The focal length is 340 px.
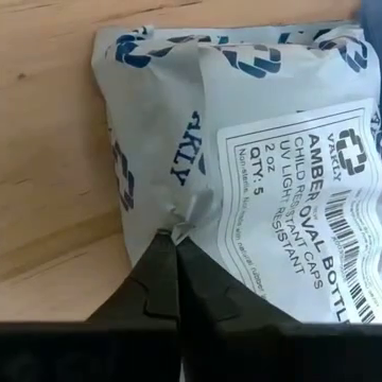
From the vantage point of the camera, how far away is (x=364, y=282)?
135 mm

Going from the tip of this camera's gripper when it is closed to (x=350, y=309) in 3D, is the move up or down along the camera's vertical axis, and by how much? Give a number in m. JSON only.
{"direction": "down", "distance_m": 0.022}

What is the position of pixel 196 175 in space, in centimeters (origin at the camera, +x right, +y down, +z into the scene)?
(0.1, -0.4, 10.2)

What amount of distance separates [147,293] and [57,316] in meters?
0.064

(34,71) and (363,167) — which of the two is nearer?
(34,71)

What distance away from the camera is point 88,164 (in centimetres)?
11.4

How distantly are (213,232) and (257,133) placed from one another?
3.4 cm

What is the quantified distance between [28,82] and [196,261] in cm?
7.6

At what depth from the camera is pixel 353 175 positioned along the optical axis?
0.131 m

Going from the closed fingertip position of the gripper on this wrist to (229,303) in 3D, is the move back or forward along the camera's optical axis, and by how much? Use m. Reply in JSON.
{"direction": "back", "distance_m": 0.043}

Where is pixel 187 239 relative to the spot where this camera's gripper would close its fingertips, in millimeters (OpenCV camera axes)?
(3, -5, -4)

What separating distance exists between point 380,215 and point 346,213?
1.9 centimetres

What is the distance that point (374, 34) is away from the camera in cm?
18.2

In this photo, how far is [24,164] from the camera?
105 mm

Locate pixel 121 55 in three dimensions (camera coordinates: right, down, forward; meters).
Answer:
(-0.022, -0.043, 0.107)

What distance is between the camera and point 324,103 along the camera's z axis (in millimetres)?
122

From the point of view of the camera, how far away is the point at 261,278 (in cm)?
11.6

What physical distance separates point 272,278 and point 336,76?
0.237 feet

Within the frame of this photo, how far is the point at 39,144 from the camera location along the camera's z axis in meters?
0.106

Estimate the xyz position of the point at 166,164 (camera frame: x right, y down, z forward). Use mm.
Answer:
(-8, -8, 105)

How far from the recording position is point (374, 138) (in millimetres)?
137

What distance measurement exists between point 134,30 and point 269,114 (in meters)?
0.056

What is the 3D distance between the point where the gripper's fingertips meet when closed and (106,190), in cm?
3.3

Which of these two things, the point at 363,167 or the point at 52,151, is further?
the point at 363,167
